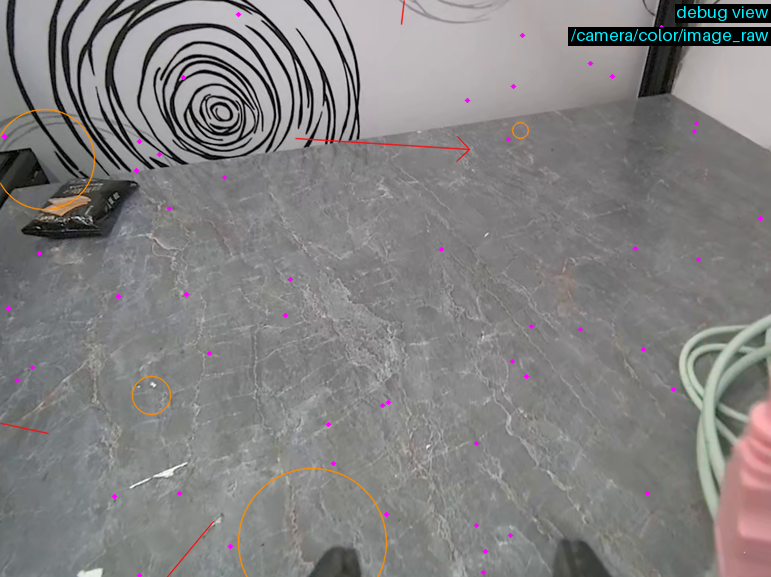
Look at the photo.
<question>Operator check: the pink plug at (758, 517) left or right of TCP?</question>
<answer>right</answer>
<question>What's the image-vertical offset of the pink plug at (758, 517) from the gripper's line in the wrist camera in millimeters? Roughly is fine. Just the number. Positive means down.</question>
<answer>-24</answer>
